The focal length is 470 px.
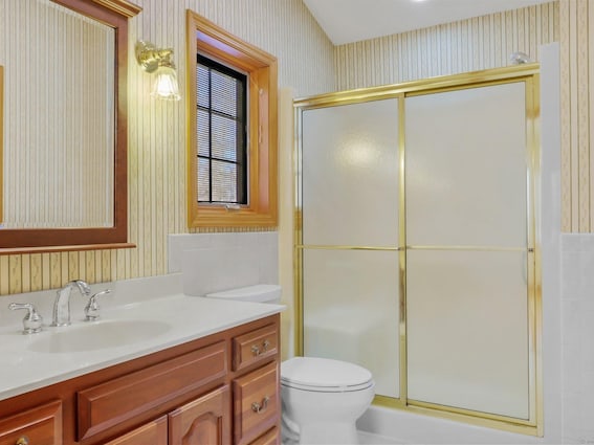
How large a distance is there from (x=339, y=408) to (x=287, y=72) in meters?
1.92

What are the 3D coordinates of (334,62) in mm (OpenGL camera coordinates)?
(281, 1192, -3476)

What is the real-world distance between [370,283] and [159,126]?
1.38m

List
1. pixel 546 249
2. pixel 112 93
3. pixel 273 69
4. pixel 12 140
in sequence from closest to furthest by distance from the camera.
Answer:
pixel 12 140 < pixel 112 93 < pixel 546 249 < pixel 273 69

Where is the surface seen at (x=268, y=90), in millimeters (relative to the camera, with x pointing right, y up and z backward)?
(-160, 747, -2646)

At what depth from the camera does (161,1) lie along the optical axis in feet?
6.45

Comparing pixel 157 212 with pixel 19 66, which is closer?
pixel 19 66

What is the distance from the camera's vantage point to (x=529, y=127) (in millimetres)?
2175

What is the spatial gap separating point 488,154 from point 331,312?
121 cm

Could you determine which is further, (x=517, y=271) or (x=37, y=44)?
(x=517, y=271)

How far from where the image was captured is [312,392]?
6.78 feet

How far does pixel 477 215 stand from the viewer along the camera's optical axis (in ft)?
7.53

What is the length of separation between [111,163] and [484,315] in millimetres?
1827

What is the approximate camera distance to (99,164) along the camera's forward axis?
170 centimetres

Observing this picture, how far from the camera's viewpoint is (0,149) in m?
1.41

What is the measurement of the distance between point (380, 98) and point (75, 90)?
61.3 inches

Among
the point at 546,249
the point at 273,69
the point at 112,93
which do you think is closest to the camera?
the point at 112,93

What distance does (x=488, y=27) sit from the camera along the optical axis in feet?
9.77

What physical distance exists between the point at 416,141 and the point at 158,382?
1.78 metres

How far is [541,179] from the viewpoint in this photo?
212 centimetres

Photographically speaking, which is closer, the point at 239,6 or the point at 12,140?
the point at 12,140

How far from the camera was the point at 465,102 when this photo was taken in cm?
233

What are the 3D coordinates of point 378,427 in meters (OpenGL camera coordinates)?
(0.44, -1.10, -2.50)
